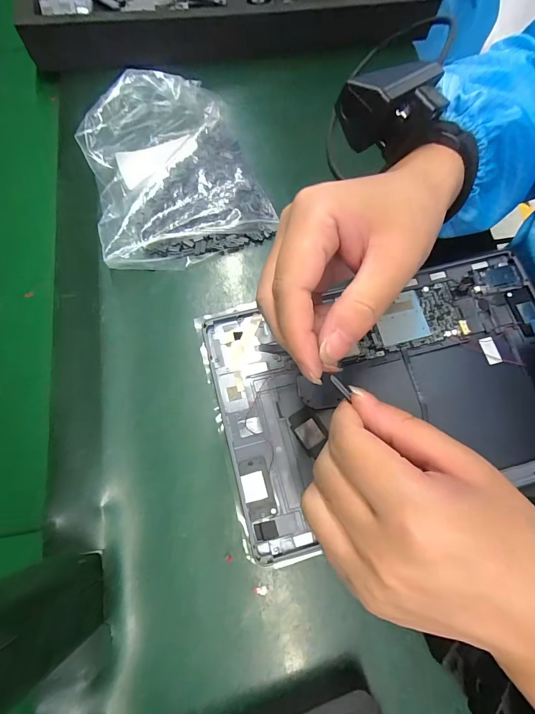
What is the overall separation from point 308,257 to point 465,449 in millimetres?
107

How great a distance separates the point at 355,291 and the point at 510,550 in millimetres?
112

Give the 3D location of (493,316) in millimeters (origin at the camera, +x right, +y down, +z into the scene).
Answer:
(174, -31, 266)

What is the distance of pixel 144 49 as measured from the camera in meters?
0.354

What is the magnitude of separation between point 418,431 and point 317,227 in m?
0.099

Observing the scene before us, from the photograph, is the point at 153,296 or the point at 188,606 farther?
the point at 153,296

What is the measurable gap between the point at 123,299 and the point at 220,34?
11.42 inches

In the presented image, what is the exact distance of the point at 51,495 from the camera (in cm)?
23.7

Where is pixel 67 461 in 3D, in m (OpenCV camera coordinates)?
(-0.143, 0.075, 0.248)

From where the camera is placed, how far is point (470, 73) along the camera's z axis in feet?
0.780

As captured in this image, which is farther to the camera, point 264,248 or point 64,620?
point 264,248

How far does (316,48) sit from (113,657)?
1.826 ft

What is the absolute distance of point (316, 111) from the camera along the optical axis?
0.374 m

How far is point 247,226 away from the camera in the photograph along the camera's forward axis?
30.2 cm

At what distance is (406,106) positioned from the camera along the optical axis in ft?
0.623

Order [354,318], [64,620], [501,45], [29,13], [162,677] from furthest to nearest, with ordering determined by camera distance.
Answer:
1. [29,13]
2. [501,45]
3. [162,677]
4. [64,620]
5. [354,318]

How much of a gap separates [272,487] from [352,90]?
24.0 cm

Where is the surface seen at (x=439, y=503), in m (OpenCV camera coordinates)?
(0.061, 0.052, 0.122)

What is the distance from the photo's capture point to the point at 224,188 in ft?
1.007

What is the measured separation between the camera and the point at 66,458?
0.249 m

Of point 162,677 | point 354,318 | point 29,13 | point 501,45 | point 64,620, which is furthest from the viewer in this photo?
point 29,13

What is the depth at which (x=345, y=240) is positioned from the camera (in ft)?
0.510

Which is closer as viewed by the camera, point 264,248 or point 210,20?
point 264,248
